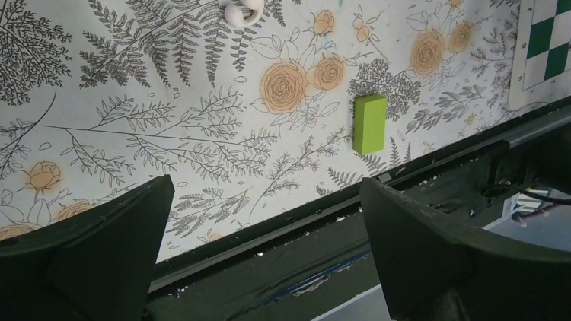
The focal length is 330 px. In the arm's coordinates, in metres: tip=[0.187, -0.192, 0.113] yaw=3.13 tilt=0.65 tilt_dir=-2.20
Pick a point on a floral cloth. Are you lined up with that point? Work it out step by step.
Floral cloth: pixel (114, 90)
Where the gripper would land if lowered vertically: (207, 121)
Error right in the picture ~ -0.059 m
Error up in the picture ~ 0.027 m
Picture right, in the arm's axes = (cos(yaw), sin(yaw)) = (cos(3.13), sin(3.13)) = (-1.000, 0.012)
Picture up, in the arm's axes = (-sin(yaw), cos(yaw)) = (-0.012, -1.000)
Move = error right * picture right + error up * picture up = -0.059 * (-1.000, 0.012) + 0.027 * (-0.012, -1.000) = (0.059, -0.028) m
Target = tip + move = (0.187, -0.192) + (0.059, -0.028) = (0.246, -0.220) m
Length of the move = sqrt(0.059**2 + (-0.028)**2) = 0.065 m
Lined up (within 0.02 m)? 0.065 >= 0.02, so no
